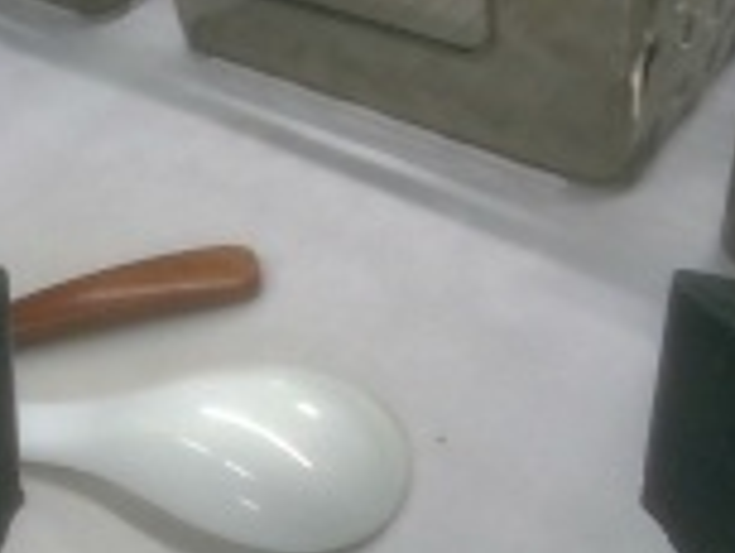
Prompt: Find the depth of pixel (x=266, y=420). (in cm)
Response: Approximately 22.2cm

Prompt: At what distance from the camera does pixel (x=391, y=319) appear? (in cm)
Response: Approximately 24.3cm

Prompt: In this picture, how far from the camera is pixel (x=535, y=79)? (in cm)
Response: Approximately 24.7cm

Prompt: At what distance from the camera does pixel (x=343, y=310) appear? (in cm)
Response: Approximately 24.6cm

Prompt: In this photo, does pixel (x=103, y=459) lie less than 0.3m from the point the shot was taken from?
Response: Yes

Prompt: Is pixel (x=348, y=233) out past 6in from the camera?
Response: Yes

